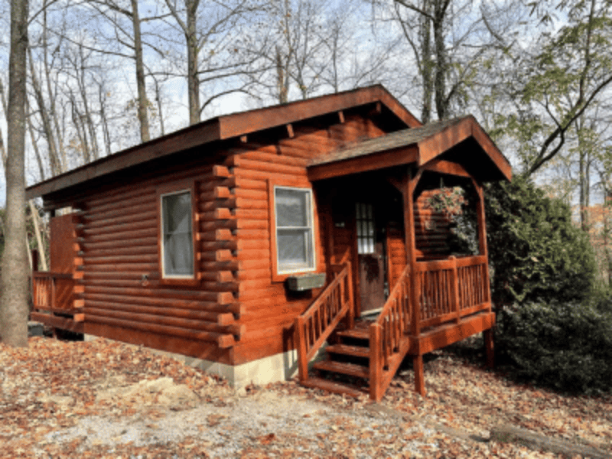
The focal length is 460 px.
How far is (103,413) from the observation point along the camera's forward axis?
17.7 feet

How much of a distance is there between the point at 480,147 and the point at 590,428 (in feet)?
14.6

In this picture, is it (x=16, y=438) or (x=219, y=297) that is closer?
(x=16, y=438)

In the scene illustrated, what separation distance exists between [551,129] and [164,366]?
40.8 ft

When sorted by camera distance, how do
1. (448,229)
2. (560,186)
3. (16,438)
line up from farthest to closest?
(560,186)
(448,229)
(16,438)

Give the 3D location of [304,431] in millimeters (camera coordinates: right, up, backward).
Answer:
(-21, -2198, -5016)

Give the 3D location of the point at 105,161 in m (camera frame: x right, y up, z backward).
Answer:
(-3.64, 1.25, -8.41)

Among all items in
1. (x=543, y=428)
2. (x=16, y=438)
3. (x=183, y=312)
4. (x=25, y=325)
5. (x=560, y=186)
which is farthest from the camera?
(x=560, y=186)

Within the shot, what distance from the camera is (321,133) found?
8.05 metres

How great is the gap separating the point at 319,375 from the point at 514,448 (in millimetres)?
3141

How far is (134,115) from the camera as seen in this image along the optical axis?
2430 centimetres

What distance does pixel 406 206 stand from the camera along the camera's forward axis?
6504mm

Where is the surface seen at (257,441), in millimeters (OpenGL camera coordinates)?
(-495, -2163, -4703)

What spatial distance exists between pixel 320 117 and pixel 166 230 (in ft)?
10.7

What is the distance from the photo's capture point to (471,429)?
5.66m

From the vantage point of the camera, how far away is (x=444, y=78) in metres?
15.3

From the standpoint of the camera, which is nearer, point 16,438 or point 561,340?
point 16,438

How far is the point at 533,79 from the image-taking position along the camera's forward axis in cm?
1264

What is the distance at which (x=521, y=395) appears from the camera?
7500 millimetres

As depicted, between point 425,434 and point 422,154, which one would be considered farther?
point 422,154

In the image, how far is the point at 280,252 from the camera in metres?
7.18

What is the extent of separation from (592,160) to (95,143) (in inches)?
1133

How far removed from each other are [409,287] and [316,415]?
7.31 feet
